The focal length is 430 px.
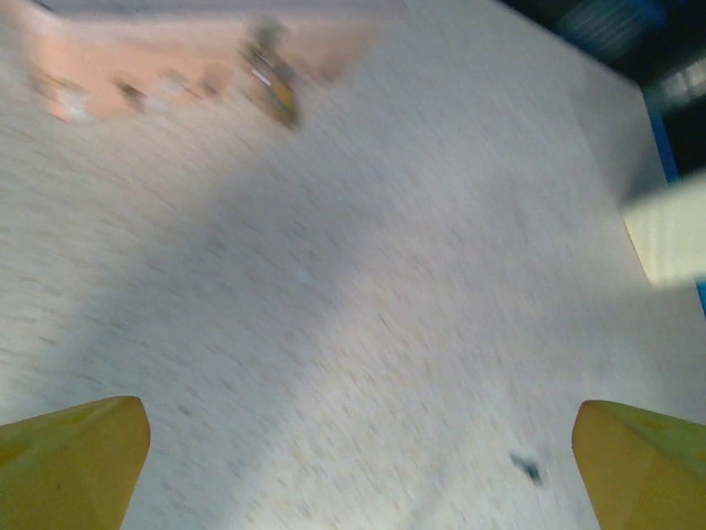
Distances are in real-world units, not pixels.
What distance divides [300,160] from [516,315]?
0.834ft

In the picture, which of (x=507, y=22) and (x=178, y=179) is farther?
(x=507, y=22)

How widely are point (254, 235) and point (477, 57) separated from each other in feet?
1.25

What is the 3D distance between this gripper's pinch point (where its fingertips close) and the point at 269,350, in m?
0.20

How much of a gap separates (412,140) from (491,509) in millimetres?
327

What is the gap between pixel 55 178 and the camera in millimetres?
249

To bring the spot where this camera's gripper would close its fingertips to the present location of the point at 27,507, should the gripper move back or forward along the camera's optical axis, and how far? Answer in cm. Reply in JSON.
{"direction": "back", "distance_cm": 3.1}

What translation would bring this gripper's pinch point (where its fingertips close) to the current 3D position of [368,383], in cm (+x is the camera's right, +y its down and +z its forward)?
(1.1, 5.3, 22.2)

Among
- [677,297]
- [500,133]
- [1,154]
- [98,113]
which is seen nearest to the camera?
[1,154]

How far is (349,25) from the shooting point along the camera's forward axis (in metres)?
0.30

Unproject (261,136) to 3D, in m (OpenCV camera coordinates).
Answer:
(-0.070, -0.098, 0.328)

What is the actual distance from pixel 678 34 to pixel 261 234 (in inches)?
30.03

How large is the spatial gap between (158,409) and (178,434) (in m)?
0.02

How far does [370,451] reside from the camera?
30.1 centimetres

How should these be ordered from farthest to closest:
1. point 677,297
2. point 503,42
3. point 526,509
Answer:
point 677,297 → point 503,42 → point 526,509

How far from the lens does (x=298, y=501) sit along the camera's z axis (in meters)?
0.27

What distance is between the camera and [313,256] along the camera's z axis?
32.2 centimetres

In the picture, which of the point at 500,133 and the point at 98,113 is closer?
the point at 98,113

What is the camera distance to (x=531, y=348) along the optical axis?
41.6 cm

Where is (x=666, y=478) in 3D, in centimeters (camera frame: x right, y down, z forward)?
(4.9, 3.3, 6.6)

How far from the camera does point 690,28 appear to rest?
65.9 centimetres

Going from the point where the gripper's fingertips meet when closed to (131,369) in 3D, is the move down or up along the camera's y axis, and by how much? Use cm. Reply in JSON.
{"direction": "down", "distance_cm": 2.5}

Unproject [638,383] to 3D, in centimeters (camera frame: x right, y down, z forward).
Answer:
(33.2, 13.9, 49.5)

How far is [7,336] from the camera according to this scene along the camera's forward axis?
21.8cm

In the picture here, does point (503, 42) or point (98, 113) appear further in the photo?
point (503, 42)

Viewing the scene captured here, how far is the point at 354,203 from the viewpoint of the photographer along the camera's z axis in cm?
35.5

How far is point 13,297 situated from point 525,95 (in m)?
0.56
